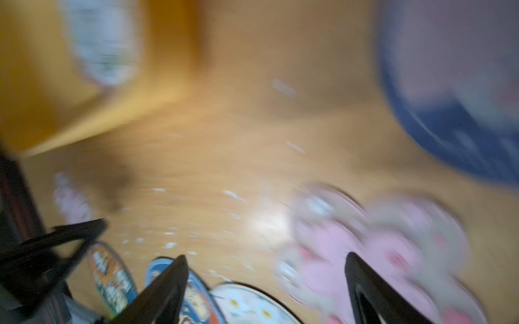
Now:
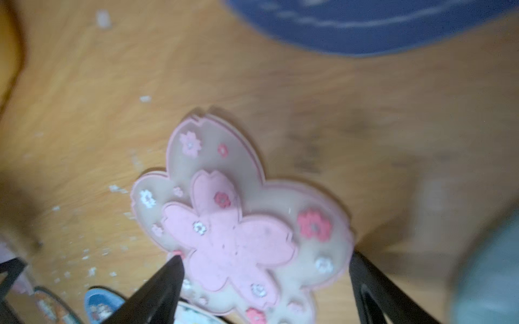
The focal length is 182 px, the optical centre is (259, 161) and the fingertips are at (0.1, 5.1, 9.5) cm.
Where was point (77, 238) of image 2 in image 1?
[168, 216]
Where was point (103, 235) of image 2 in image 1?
[198, 222]
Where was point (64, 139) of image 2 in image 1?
[199, 146]
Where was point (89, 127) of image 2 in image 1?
[229, 147]
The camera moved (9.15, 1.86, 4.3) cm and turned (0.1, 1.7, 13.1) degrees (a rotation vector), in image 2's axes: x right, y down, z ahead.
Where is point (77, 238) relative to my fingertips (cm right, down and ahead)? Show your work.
Same point in image 1: (168, 216)
Lens distortion: small
Corrected for the turn = (168, 216) rotated by (-0.1, -1.7, -13.1) degrees = (176, 237)
Disparity in x = 176 - 77 = 99 px
Pixels from centre = 176 - 259 = -83 px
Depth = (focal length * move right - pixels from centre * move ahead) / disparity = (182 * 9.15 - (-83) * 4.3) / 99 = (1665.3 - (-356.9)) / 99 = 2022.2 / 99 = 20.4 cm
Right of the camera ≈ -20.6 cm
Down from the camera ≈ 8.1 cm
Offset = (right, down, depth) - fingertips = (-20.6, 8.1, 20.4) - (0.1, 5.1, 9.5) = (-20.7, 3.0, 10.9) cm
Would the fingertips close on that exact spot? no
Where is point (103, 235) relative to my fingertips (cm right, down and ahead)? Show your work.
Same point in image 1: (198, 222)
Lens distortion: small
Corrected for the turn = (198, 222) rotated by (-0.1, -1.7, -13.1) degrees = (208, 236)
Disparity in x = 208 - 103 = 105 px
Pixels from centre = 208 - 259 = -51 px
Depth = (focal length * move right - pixels from centre * move ahead) / disparity = (182 * 9.15 - (-51) * 4.3) / 105 = (1665.3 - (-219.3)) / 105 = 1884.6 / 105 = 17.9 cm
Right of the camera ≈ -15.5 cm
Down from the camera ≈ 6.9 cm
Offset = (right, down, depth) - fingertips = (-15.5, 6.9, 17.9) - (0.1, 5.1, 9.5) = (-15.6, 1.8, 8.4) cm
Would the fingertips close on that exact spot? no
